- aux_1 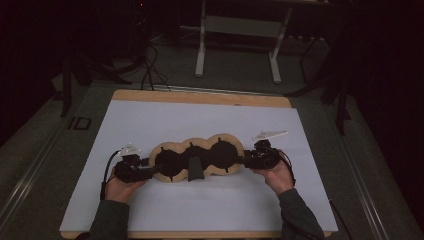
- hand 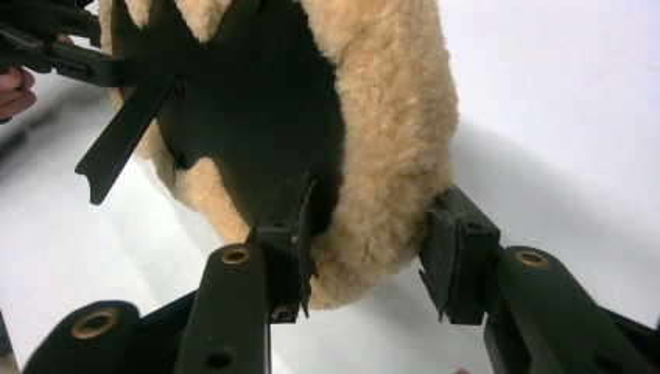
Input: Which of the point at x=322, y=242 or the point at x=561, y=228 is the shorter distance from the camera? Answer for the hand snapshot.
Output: the point at x=322, y=242
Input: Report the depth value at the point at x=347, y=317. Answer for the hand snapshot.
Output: approx. 17.8 centimeters
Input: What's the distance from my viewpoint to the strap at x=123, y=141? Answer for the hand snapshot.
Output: approx. 18.0 centimeters
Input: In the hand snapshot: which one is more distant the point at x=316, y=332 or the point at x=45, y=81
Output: the point at x=45, y=81
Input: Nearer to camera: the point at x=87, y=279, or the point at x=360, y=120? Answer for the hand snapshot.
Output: the point at x=360, y=120
